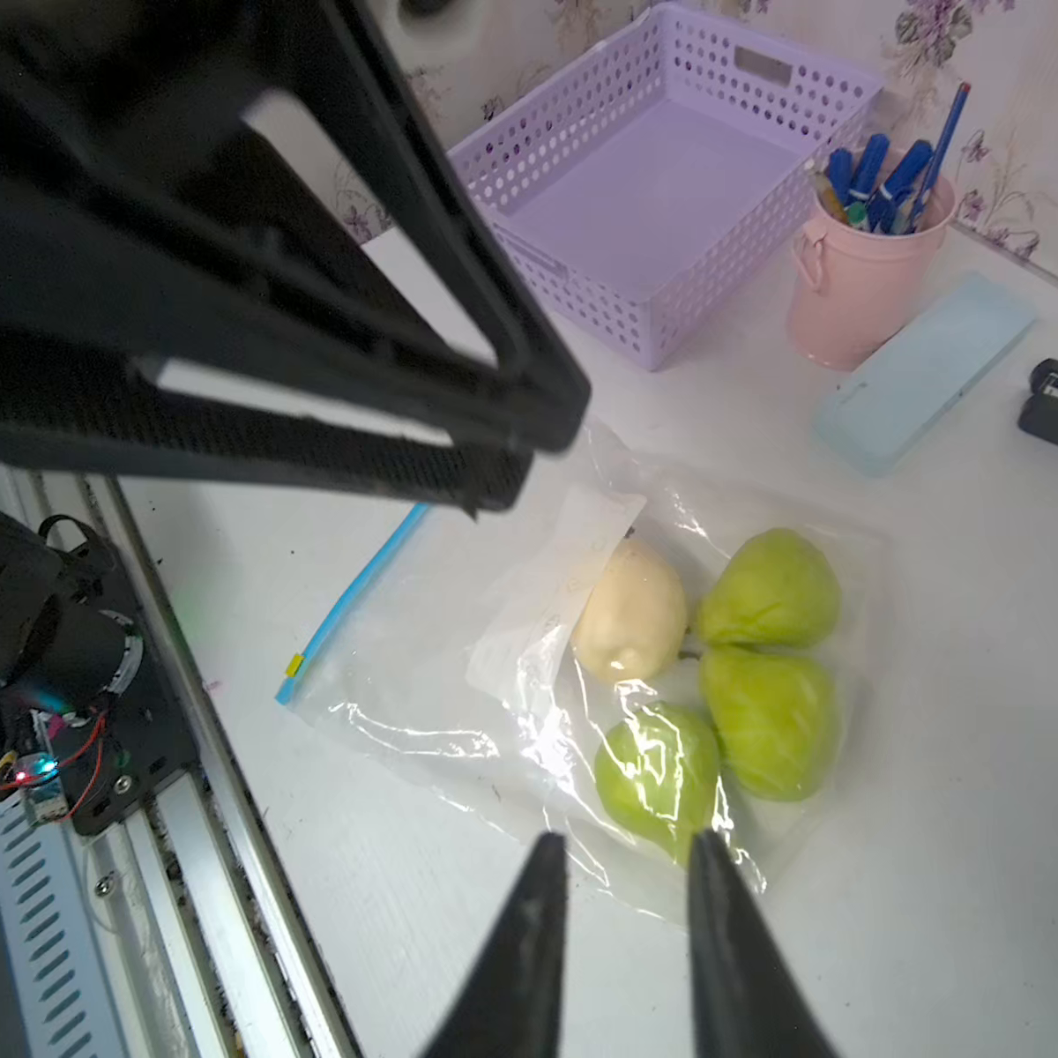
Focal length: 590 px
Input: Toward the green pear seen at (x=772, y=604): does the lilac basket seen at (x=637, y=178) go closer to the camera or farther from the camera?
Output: closer
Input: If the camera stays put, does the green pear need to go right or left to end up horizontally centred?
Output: left
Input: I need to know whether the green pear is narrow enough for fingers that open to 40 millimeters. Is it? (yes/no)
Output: no
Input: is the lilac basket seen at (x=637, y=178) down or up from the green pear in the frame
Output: up
